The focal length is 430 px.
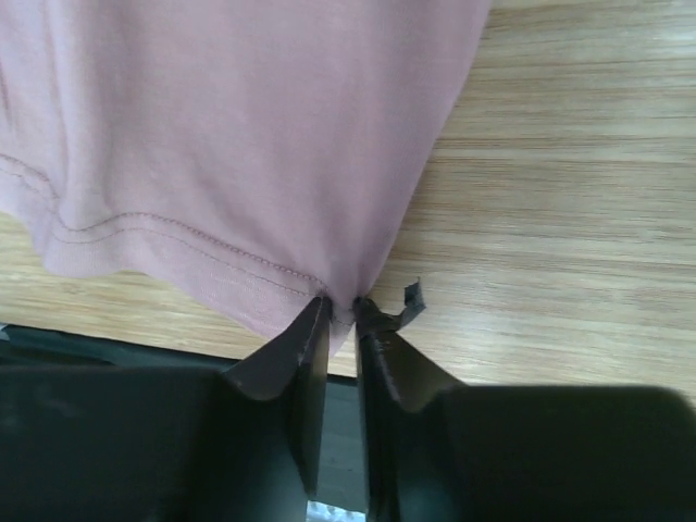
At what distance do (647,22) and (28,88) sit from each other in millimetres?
173

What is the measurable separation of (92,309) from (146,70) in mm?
126

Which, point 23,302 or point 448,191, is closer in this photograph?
point 448,191

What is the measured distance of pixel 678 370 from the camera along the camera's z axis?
130mm

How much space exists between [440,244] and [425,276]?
0.043 feet

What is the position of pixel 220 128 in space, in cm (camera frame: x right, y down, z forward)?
(-3.8, -3.9, 12.4)

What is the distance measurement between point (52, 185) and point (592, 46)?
176mm

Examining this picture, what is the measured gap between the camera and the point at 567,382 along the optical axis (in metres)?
0.14

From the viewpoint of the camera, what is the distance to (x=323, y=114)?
0.11 metres

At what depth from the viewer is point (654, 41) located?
8.6 centimetres

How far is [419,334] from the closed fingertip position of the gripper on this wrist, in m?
0.03

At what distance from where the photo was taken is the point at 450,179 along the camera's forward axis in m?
0.12

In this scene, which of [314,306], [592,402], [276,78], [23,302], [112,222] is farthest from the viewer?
[23,302]

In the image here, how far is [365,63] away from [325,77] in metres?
0.01

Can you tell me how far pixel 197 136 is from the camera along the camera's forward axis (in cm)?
12.8

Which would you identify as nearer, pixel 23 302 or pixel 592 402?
pixel 592 402

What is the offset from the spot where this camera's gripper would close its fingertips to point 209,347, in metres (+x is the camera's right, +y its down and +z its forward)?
(-0.060, 0.021, 0.040)

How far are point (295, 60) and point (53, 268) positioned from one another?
139mm

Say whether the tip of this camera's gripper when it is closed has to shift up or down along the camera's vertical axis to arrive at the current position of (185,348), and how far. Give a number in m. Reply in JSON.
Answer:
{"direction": "down", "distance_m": 0.022}

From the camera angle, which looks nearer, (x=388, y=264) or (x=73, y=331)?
(x=388, y=264)

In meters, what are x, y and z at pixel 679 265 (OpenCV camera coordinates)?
(0.087, 0.001, 0.111)

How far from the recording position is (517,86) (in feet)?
0.32

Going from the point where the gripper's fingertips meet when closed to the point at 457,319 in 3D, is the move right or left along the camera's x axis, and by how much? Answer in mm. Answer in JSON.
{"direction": "right", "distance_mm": 39}

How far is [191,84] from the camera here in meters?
0.12

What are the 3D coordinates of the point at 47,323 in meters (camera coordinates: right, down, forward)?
(-0.155, 0.032, 0.216)

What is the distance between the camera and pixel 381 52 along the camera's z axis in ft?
0.33

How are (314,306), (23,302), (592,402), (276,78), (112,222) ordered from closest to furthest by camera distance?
(592,402) < (276,78) < (314,306) < (112,222) < (23,302)
